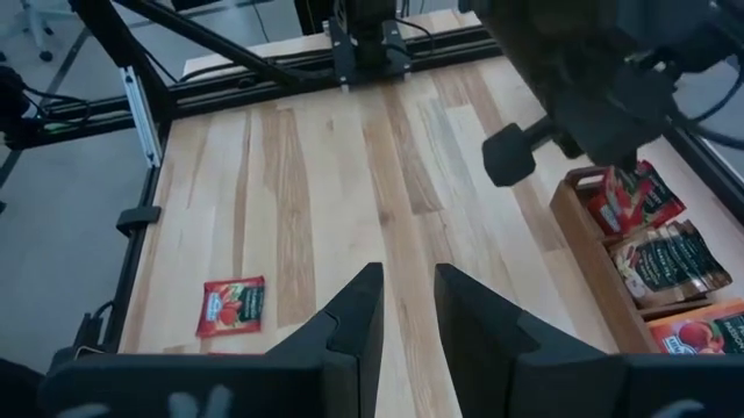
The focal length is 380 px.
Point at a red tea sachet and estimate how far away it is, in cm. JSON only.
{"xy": [234, 296], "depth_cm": 43.9}
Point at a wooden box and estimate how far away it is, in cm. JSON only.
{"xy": [626, 318], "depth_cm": 34.8}
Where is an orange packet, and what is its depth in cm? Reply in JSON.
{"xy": [701, 331], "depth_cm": 31.4}
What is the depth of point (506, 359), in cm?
6.2
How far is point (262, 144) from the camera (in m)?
0.59
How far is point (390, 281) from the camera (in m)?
0.43
